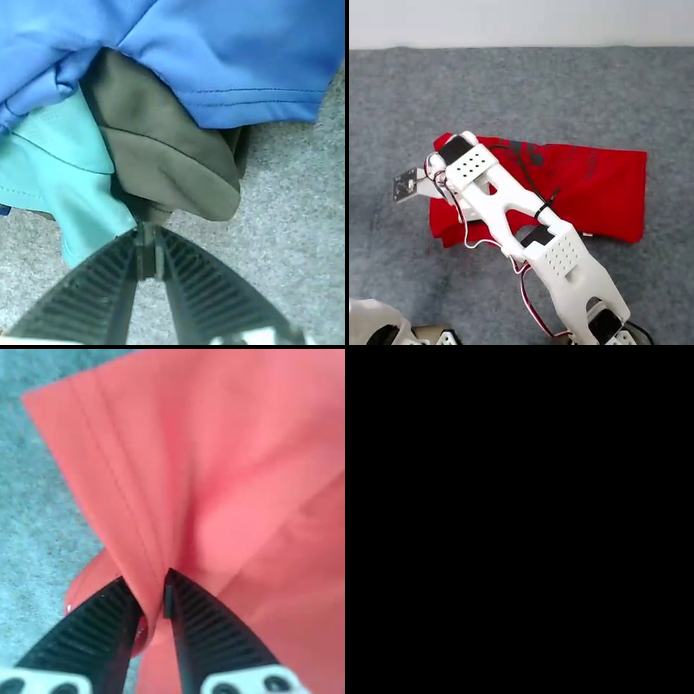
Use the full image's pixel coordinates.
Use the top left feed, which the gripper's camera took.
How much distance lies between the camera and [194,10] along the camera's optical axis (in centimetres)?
13.9

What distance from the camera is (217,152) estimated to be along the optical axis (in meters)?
0.157

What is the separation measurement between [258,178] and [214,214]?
2.20 inches

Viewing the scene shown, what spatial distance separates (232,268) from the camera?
0.225m

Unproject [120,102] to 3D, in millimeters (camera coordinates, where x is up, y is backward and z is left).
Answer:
(27, -140, 21)

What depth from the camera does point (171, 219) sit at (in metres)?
0.221

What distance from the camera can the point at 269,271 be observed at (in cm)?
22.4

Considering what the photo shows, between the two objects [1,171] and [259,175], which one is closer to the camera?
[1,171]

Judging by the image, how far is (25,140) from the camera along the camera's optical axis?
0.144m

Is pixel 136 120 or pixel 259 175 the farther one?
pixel 259 175

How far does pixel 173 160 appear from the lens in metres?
0.155

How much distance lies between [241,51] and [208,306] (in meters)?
0.111

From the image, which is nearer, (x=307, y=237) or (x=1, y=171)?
(x=1, y=171)

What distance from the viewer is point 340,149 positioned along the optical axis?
0.204 meters

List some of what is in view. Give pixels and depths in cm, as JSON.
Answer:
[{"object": "olive shirt", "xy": [160, 150], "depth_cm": 15.3}, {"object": "teal shirt", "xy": [58, 173], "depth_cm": 14.7}]

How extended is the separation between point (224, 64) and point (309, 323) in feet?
0.579

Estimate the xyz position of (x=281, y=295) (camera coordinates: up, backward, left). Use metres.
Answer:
(-0.079, -0.228, -0.070)

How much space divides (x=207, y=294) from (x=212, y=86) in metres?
0.083
